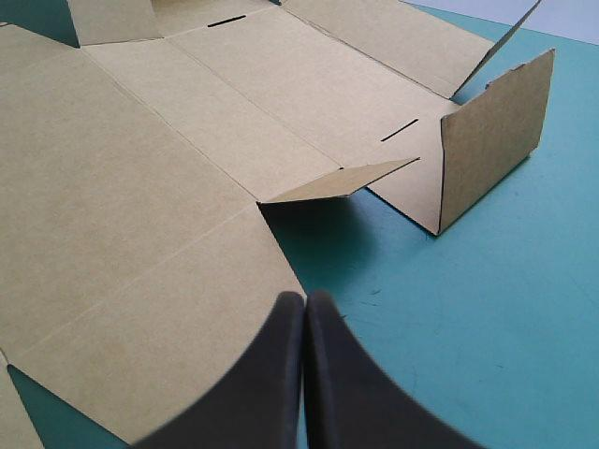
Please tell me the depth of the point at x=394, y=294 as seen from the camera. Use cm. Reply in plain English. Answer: Maybe 32.5 centimeters.
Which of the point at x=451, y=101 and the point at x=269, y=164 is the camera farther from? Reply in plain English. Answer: That would be the point at x=451, y=101.
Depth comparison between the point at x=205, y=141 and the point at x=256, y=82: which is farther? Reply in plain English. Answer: The point at x=256, y=82 is further.
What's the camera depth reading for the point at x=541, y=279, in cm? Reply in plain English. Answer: Roughly 35.2 centimeters.
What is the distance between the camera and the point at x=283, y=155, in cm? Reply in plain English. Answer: 41.4 centimeters from the camera.
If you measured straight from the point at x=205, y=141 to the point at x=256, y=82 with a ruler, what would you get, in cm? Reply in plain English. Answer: Around 11.6 centimeters.
